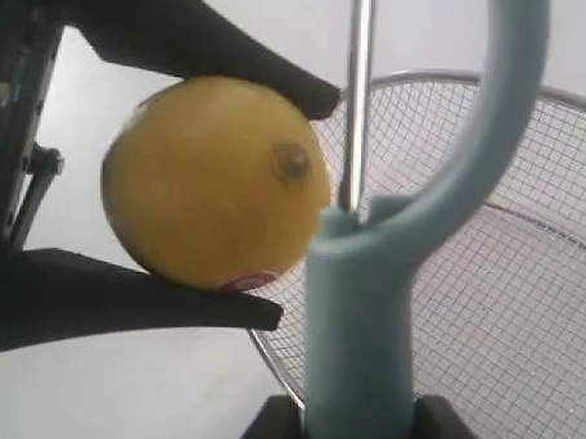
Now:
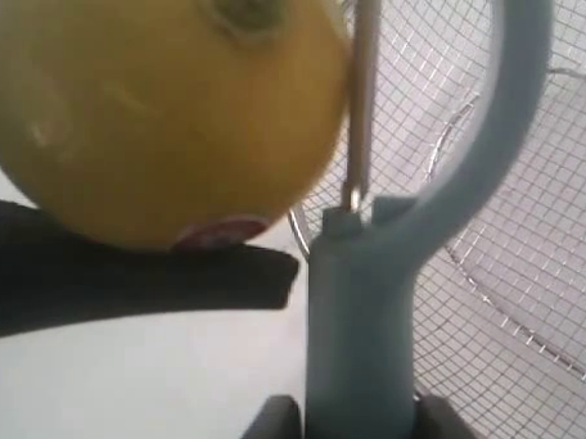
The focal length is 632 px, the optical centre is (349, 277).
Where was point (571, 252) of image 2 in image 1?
[444, 331]
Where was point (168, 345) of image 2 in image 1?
[99, 397]
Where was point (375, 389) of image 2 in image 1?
moved
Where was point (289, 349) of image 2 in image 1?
[213, 402]
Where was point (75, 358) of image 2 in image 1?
[2, 407]
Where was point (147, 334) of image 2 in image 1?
[78, 386]
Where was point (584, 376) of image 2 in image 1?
hidden
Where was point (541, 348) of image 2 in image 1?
hidden
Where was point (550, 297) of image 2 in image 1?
[429, 365]
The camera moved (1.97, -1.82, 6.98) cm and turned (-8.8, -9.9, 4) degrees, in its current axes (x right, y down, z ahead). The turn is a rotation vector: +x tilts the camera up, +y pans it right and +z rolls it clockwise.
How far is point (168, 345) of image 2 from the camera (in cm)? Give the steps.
Same point in image 1: (99, 397)
Lens distortion: small
Corrected for the turn = (99, 397) rotated by (8.8, 9.9, -4) degrees = (227, 307)
Parallax in x = 227 − 168 = 59 px
Pixels from centre = 227 − 349 = -122 px
Depth = (focal length × move right − pixels from centre × move ahead) / parallax = (632 × 1.97 − (-122) × 6.98) / 59 = (1245.04 − (-851.56)) / 59 = 2096.6 / 59 = 35.5 cm
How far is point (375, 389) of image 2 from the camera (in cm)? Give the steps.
Same point in image 1: it moved, so can't triangulate
Depth ≈ 10.0 cm
